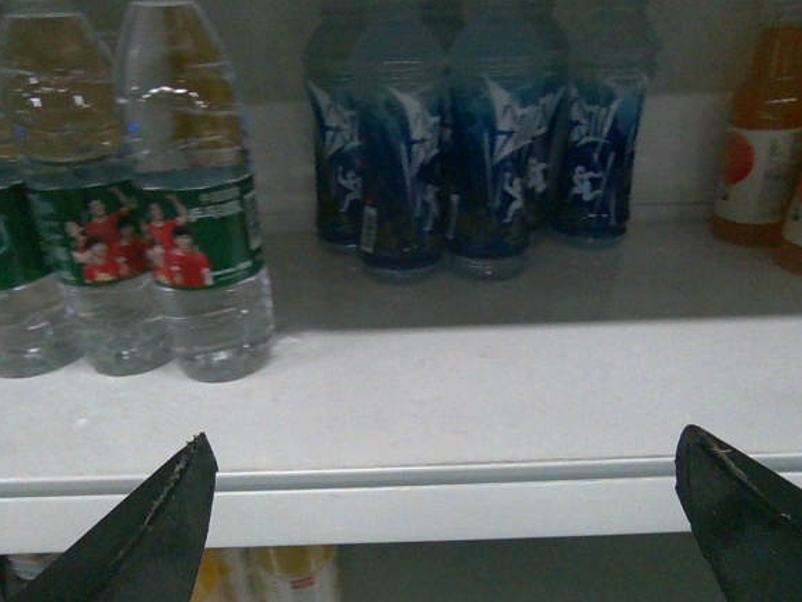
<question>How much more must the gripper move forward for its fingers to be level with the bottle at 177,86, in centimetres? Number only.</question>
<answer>21.1</answer>
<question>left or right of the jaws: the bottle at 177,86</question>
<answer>left</answer>
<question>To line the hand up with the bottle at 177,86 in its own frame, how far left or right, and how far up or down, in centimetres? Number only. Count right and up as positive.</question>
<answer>(-10.7, 3.9)</answer>
